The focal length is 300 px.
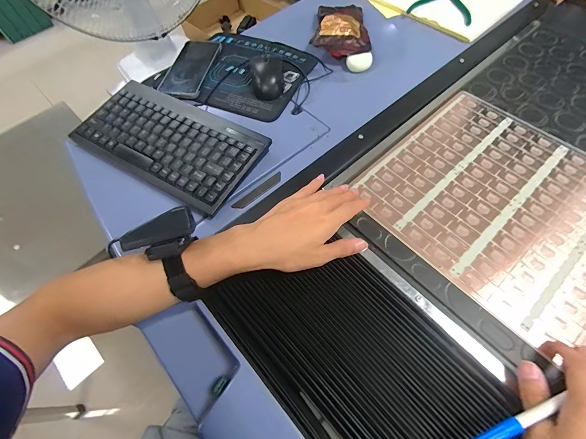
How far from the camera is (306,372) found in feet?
1.151

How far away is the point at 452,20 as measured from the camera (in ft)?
1.971

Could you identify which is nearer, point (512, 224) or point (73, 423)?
point (512, 224)

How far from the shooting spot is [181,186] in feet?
1.351

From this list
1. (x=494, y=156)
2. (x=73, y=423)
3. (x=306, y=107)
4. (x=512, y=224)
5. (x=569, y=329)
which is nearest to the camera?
(x=569, y=329)

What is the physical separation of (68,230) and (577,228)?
115.1cm

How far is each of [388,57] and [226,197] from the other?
1.395 feet

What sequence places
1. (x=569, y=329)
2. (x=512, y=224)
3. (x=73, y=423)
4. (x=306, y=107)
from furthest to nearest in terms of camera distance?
(x=73, y=423), (x=306, y=107), (x=512, y=224), (x=569, y=329)

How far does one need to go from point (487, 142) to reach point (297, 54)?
0.381m

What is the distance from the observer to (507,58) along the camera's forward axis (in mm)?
547

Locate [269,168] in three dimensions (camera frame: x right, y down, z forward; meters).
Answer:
(-0.035, -0.076, 0.445)

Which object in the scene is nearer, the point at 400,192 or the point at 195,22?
the point at 400,192

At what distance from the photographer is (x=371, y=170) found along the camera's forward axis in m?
0.438

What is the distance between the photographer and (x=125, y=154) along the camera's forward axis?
448 mm

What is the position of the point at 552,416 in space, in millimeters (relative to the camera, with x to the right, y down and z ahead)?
(217, 165, 252)

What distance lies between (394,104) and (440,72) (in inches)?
4.85

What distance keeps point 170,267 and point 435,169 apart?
37.5cm

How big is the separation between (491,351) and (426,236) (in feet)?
0.461

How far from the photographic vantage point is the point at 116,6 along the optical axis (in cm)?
76.5

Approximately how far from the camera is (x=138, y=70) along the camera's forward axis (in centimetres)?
99.9

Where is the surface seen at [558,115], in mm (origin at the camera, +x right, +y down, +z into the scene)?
(419, -164, 475)

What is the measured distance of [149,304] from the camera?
0.316 m

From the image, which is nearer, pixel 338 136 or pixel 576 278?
pixel 576 278
